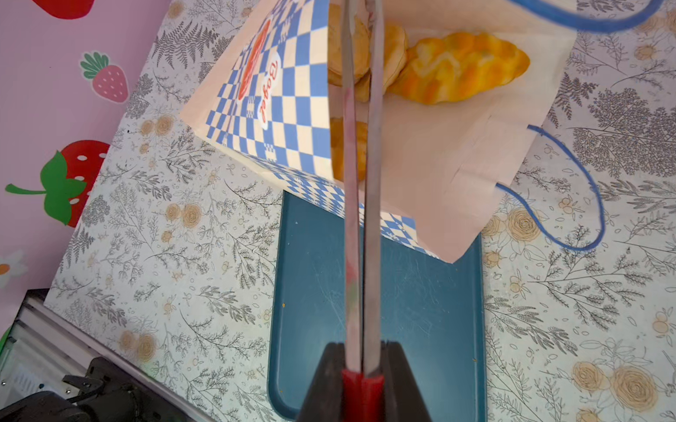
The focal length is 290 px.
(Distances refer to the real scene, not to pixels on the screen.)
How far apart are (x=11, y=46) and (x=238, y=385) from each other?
0.601 metres

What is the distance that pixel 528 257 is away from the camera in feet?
1.119

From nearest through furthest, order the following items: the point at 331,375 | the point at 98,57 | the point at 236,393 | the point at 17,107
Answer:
the point at 331,375 < the point at 236,393 < the point at 17,107 < the point at 98,57

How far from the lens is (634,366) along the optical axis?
0.294 meters

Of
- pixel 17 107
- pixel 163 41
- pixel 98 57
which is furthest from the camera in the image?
pixel 163 41

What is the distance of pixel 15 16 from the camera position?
469mm

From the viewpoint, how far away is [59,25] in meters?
0.515

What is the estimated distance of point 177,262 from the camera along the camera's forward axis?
19.96 inches

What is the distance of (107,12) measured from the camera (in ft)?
1.857

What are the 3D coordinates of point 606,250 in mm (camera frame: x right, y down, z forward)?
(309, 43, 317)

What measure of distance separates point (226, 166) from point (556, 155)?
0.494 metres

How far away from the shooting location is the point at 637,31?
0.343m

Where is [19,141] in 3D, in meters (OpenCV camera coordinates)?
(-0.535, -0.111, 0.519)

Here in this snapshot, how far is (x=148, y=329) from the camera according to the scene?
0.501 m

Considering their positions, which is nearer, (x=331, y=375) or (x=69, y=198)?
(x=331, y=375)

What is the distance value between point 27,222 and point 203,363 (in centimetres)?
42.4

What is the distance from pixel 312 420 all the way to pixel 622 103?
1.575 ft

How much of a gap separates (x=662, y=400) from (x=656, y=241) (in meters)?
0.152

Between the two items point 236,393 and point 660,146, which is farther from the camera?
point 236,393

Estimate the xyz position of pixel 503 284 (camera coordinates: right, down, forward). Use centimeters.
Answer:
(20.1, 8.3, 34.5)

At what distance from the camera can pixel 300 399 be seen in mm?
398

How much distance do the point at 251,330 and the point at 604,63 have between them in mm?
590

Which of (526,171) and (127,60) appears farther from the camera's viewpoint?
(127,60)
